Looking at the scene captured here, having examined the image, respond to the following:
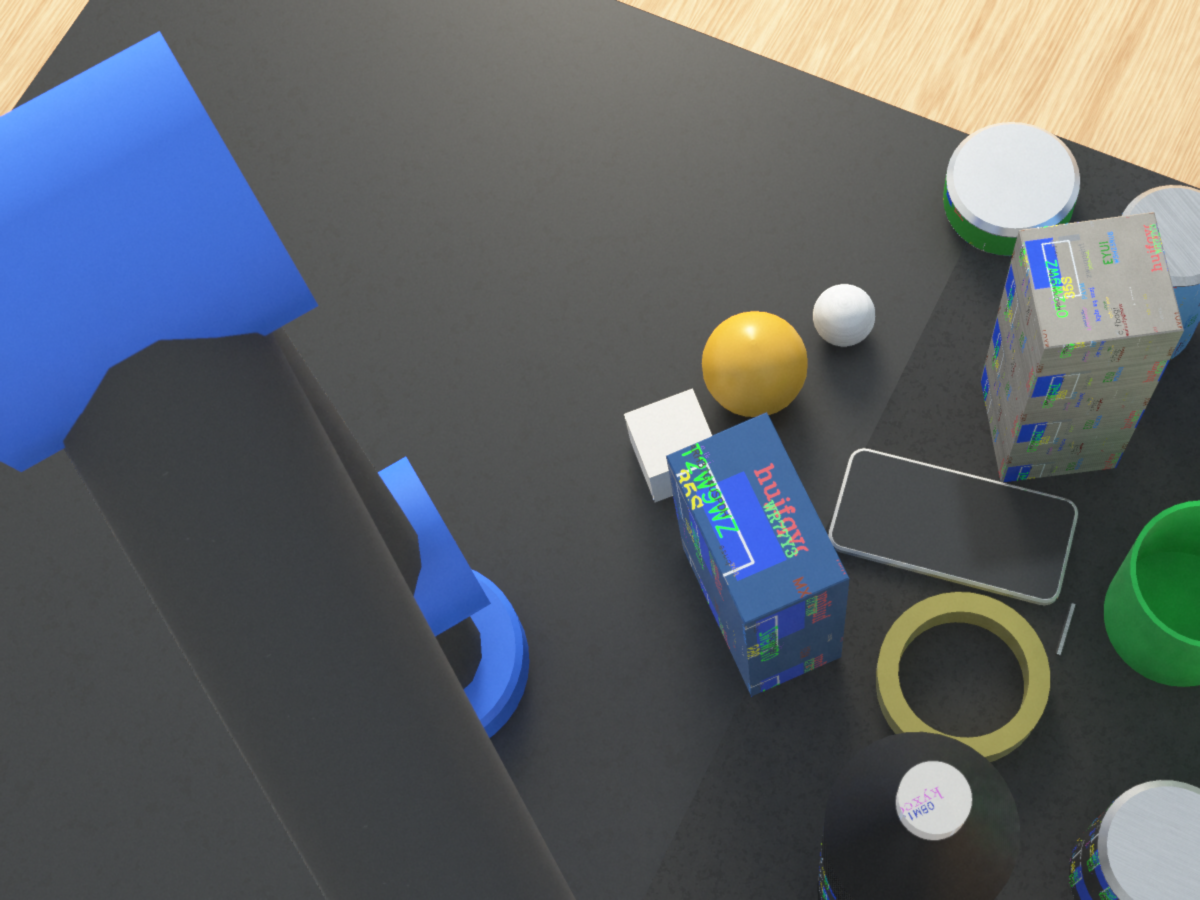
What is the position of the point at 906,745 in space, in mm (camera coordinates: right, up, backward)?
(139, -134, -788)

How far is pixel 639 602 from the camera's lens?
42.75 inches

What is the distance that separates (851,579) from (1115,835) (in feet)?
0.79

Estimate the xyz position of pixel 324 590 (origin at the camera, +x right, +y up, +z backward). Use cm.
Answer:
(-7.9, -4.0, -49.7)

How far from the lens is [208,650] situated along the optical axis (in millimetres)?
500

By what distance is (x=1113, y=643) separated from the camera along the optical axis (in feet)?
3.42

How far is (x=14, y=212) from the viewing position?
0.45m

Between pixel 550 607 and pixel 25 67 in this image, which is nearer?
pixel 550 607

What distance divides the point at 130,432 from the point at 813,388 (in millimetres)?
703

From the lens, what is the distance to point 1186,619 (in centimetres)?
104.2

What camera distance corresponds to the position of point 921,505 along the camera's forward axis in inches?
42.52

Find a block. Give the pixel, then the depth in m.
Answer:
(664, 436), 1.075 m

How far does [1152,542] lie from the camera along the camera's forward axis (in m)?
1.03

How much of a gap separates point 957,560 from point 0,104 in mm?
1439

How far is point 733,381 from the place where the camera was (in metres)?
1.07

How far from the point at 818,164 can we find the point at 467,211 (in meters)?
0.24

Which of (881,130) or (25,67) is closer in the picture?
(881,130)

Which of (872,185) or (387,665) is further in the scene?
(872,185)

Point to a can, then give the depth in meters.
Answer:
(1009,185), 1.123 meters
